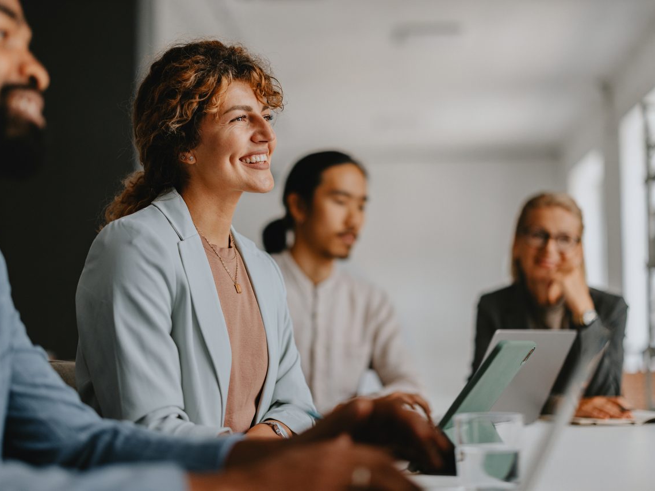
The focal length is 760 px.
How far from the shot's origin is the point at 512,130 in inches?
390

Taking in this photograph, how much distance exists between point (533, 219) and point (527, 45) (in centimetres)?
448

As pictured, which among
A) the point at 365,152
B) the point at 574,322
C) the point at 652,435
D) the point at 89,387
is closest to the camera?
the point at 89,387

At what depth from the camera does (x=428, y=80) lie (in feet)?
24.9

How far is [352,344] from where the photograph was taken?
2.83 metres

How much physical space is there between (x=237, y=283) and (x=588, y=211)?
864cm

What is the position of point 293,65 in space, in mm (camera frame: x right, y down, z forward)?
(-318, -1686, 7125)

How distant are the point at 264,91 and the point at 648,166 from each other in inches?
126

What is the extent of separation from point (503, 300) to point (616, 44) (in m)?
4.86

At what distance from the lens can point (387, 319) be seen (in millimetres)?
2901

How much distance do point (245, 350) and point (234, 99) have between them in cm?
52

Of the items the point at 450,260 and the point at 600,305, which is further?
the point at 450,260

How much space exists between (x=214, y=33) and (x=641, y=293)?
4470 millimetres

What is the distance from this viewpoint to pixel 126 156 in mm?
3891

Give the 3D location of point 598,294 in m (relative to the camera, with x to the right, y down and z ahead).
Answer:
(0.89, 0.16, 2.50)

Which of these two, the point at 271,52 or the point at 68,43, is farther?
the point at 271,52

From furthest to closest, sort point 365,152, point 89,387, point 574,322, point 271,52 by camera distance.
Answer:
1. point 365,152
2. point 271,52
3. point 574,322
4. point 89,387

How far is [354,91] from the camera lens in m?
7.99

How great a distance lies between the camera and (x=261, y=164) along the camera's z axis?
162 cm

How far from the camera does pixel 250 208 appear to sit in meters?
11.5

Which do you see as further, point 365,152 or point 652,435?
point 365,152

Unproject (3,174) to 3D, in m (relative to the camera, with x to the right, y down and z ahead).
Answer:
(-0.45, -0.10, 1.06)

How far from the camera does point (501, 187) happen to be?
11.3 m
